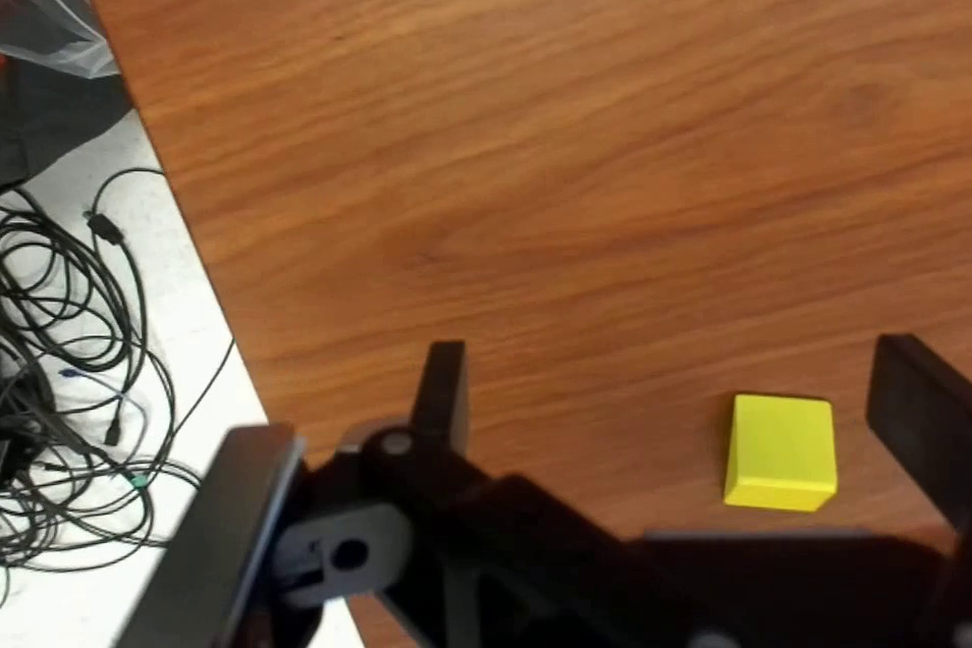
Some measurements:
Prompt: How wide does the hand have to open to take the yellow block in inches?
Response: The yellow block: about 1.3 inches.

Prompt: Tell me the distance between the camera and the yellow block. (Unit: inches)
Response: That's 9.5 inches.

